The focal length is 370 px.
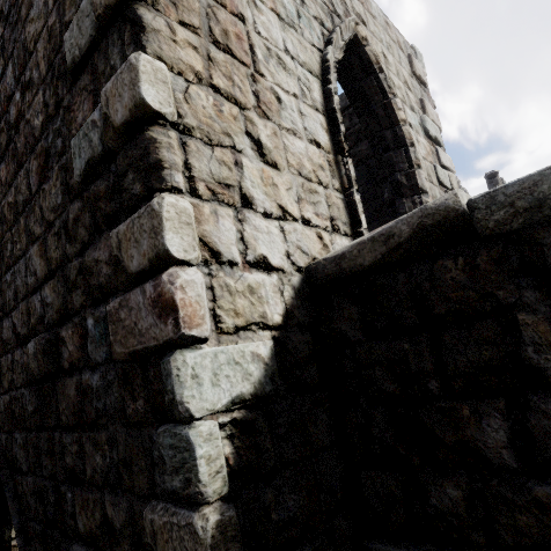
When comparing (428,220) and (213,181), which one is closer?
(428,220)

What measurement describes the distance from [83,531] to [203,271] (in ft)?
7.37

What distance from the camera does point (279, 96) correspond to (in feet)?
10.6

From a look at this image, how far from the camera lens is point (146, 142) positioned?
7.30 ft

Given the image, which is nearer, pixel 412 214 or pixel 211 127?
pixel 412 214

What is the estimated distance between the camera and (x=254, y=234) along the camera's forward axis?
2.53 metres

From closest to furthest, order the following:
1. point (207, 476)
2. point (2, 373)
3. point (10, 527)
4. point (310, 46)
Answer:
point (207, 476), point (310, 46), point (2, 373), point (10, 527)

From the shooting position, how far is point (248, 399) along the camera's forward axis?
2078mm

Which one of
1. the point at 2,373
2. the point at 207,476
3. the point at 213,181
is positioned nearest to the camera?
the point at 207,476

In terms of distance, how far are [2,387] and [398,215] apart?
17.2 ft

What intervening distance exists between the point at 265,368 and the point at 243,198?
1.14 metres

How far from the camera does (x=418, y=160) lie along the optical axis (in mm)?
5195

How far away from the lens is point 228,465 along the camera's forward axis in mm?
1893

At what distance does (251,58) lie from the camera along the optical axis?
309cm

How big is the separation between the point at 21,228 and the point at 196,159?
101 inches

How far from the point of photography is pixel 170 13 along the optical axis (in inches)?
102

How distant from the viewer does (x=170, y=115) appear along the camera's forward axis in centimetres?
228

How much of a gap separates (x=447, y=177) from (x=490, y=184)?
9.98 m

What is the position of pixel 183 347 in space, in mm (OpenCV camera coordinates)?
(-471, 381, 1964)

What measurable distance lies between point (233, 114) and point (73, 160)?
1.19 meters

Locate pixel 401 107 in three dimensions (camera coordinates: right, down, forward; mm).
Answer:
(1782, -2359, 5219)

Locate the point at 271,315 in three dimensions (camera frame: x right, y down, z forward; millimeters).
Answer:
(-20, 266, 2419)

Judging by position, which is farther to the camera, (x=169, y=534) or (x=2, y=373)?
(x=2, y=373)
